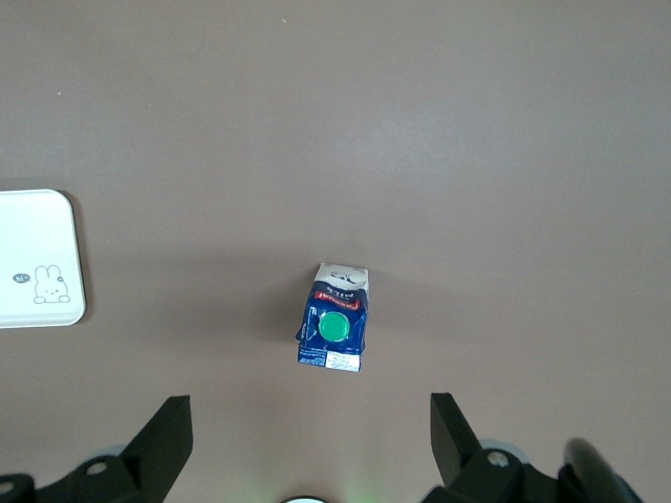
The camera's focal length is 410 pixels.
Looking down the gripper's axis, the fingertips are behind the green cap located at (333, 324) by 27.8cm.
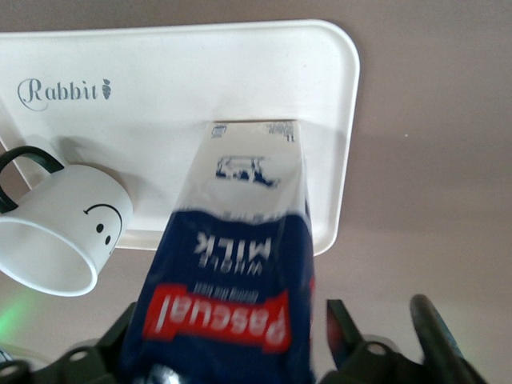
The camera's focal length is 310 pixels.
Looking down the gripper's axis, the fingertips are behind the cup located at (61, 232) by 6.9cm.
